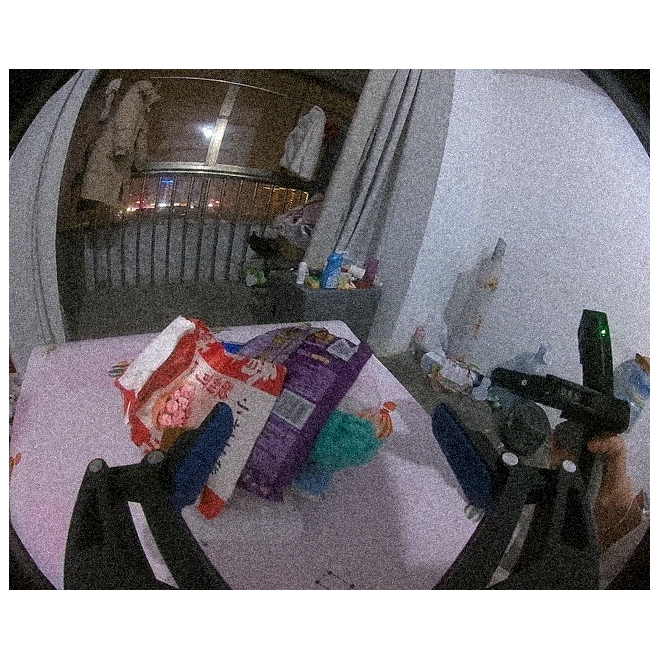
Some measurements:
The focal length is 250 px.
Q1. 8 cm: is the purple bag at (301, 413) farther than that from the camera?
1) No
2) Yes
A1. 2

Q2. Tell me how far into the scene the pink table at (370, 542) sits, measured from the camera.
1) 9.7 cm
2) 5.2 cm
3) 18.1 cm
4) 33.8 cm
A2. 3

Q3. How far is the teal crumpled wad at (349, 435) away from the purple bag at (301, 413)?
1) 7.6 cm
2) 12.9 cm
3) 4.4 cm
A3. 3

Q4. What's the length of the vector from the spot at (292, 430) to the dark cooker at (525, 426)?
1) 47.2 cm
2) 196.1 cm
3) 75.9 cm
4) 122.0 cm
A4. 4

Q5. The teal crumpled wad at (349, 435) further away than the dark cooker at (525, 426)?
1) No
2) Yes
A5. 1

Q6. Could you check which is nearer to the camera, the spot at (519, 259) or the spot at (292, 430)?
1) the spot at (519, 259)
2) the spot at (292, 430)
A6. 2

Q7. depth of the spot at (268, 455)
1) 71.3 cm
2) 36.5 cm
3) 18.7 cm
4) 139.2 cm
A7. 3

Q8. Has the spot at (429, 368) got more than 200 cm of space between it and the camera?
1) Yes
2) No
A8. 2

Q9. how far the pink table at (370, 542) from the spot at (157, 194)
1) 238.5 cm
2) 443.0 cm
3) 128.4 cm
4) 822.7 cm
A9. 1

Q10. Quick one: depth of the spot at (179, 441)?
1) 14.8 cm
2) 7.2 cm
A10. 2

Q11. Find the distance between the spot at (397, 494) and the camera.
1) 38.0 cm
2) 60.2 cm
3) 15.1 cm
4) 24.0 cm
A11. 4

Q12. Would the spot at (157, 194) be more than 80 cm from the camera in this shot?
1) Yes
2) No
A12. 1

